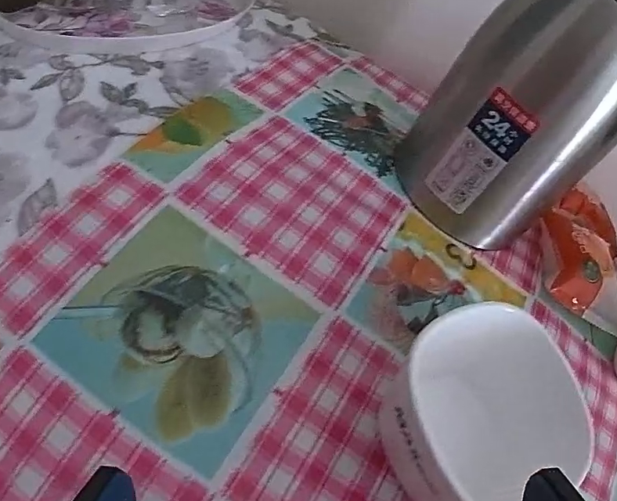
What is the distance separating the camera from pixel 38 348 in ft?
0.67

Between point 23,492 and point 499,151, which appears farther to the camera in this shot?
point 499,151

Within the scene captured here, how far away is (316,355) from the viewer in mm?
254

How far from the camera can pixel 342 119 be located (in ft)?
1.26

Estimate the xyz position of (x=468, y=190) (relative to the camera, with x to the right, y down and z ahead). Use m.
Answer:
(0.109, -0.044, 0.318)

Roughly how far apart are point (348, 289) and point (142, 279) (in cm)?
11.8

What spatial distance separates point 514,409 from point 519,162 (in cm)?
15.5

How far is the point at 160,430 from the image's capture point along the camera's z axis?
0.664 ft

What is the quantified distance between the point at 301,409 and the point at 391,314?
85mm

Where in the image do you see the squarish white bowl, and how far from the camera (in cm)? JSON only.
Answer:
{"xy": [485, 416], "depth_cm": 25.7}

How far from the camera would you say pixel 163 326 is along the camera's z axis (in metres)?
0.23

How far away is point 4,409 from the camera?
0.595ft

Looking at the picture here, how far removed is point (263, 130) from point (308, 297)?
13.9 cm

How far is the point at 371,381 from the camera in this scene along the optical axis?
0.26m

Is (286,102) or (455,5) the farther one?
(455,5)

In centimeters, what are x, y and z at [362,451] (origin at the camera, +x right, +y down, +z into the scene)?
(2.8, 10.2, 22.9)

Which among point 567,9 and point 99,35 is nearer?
point 567,9

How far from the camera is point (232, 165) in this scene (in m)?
0.31
